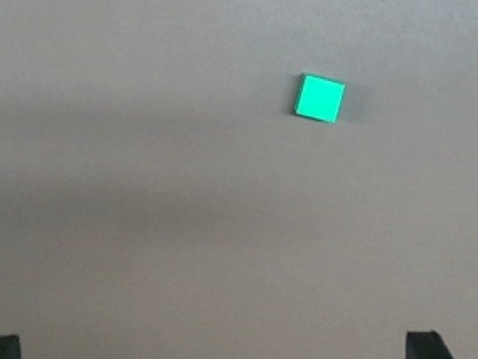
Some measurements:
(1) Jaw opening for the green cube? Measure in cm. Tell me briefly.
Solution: roughly 3.9 centimeters
